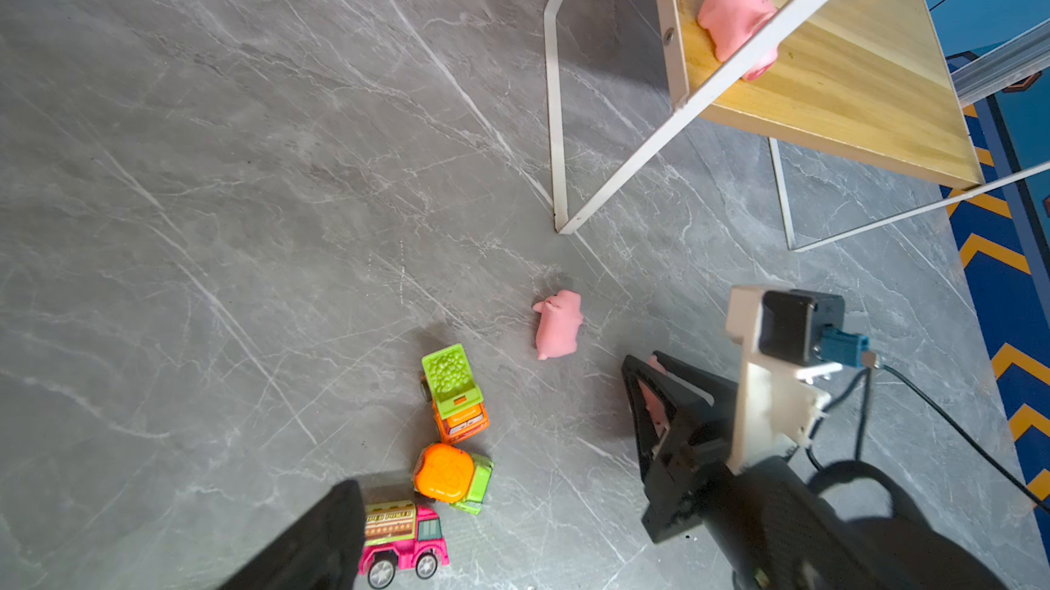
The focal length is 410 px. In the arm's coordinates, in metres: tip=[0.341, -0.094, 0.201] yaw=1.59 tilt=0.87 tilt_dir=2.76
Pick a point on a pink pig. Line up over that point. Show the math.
Pink pig: pixel (560, 323)
Going straight down, the gripper lands at: (447, 449)
Offset right in the picture ≈ 0.071 m
Offset up in the picture ≈ 0.072 m
Picture right, in the arm's axes = (cos(yaw), sin(yaw)) = (cos(1.59), sin(1.59)) = (-0.019, 1.000)
Picture up, in the arm's axes = (-sin(yaw), cos(yaw)) = (-1.000, -0.019)
Move = offset right * picture right + offset up * picture up = 0.071 * (-0.019, 1.000) + 0.072 * (-1.000, -0.019) = (-0.073, 0.070) m
Target = tip + move = (0.341, -0.094) + (-0.073, 0.070) = (0.268, -0.024) m
Length of the move = sqrt((-0.073)^2 + 0.070^2) = 0.101 m
Already lined up (within 0.02 m)? 0.101 >= 0.02, so no
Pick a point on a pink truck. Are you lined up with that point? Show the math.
Pink truck: pixel (402, 527)
Going straight down, the gripper lands at: (447, 449)
Offset right in the picture ≈ -0.018 m
Offset up in the picture ≈ -0.037 m
Picture right, in the arm's axes = (cos(yaw), sin(yaw)) = (cos(1.59), sin(1.59)) = (-0.019, 1.000)
Picture up, in the arm's axes = (-sin(yaw), cos(yaw)) = (-1.000, -0.019)
Move = offset right * picture right + offset up * picture up = -0.018 * (-0.019, 1.000) + (-0.037) * (-1.000, -0.019) = (0.037, -0.017) m
Target = tip + move = (0.341, -0.094) + (0.037, -0.017) = (0.378, -0.111) m
Length of the move = sqrt(0.037^2 + (-0.017)^2) = 0.041 m
Lined up (within 0.02 m)? 0.041 >= 0.02, so no
